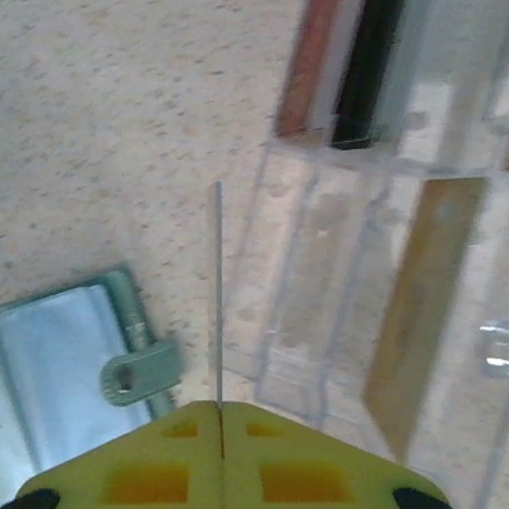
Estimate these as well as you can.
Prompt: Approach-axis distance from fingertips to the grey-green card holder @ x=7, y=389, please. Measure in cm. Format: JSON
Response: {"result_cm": 14.6}

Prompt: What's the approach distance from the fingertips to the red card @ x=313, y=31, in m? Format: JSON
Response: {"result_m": 0.173}

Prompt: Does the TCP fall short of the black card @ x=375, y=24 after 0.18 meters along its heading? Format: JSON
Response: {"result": false}

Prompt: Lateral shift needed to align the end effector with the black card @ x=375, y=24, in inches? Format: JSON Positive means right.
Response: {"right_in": 2.1}

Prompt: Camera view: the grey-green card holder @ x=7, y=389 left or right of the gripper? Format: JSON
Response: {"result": "left"}

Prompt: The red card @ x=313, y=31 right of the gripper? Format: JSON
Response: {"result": true}

